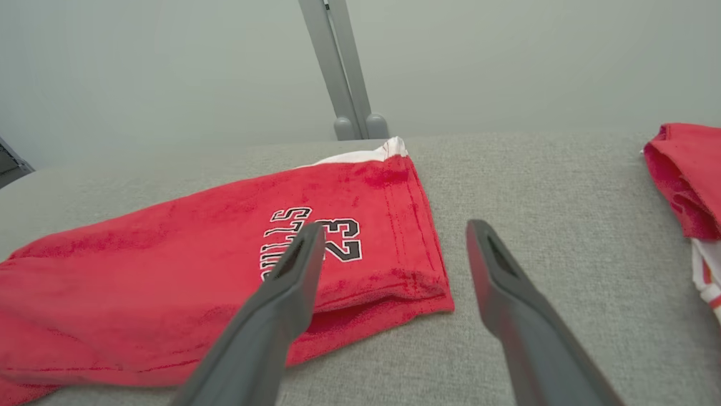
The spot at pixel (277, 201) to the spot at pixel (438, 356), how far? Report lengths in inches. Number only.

6.0

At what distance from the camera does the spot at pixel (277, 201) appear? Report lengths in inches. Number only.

10.2

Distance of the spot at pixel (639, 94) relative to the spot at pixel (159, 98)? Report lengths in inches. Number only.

36.3

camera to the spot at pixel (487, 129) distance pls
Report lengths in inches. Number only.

25.4

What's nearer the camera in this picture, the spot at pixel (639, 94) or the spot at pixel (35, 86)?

spot at pixel (639, 94)

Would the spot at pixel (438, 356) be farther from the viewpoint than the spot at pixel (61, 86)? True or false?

false

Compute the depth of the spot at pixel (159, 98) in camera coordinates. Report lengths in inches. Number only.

31.0

